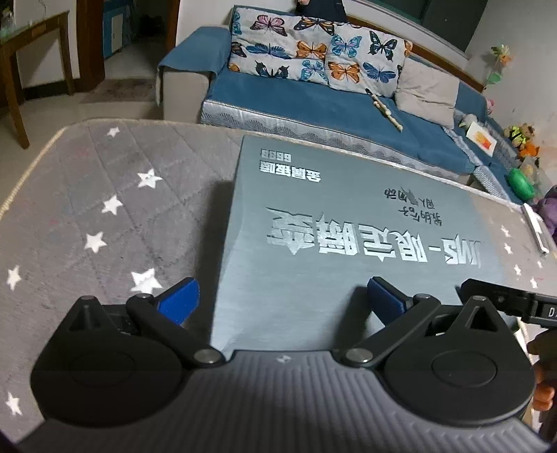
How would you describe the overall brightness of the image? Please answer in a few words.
Bright and well lit

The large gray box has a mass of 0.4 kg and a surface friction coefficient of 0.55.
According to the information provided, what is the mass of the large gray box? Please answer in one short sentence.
The mass of the large gray box is 0.4 kg.

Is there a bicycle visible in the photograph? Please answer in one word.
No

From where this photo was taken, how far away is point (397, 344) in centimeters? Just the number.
6.5

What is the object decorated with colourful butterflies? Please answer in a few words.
A cushion on the sofa

